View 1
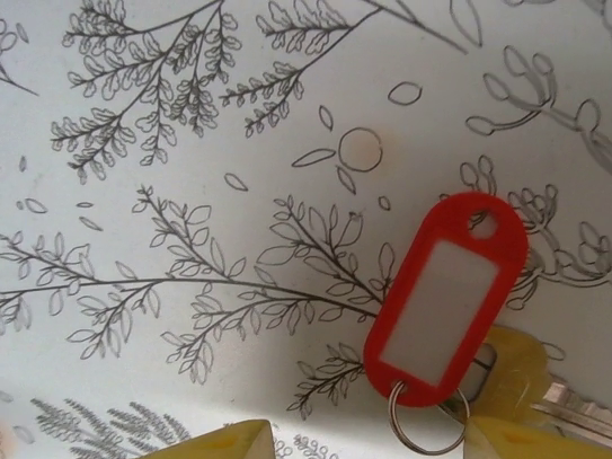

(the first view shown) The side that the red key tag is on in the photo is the right.
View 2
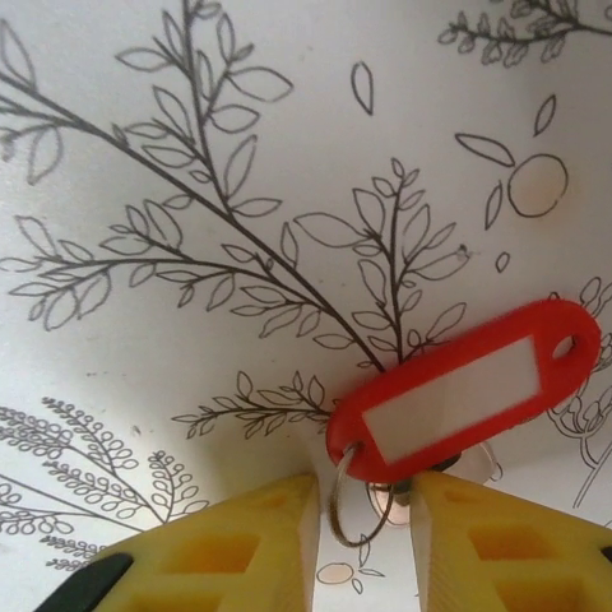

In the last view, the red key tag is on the right.
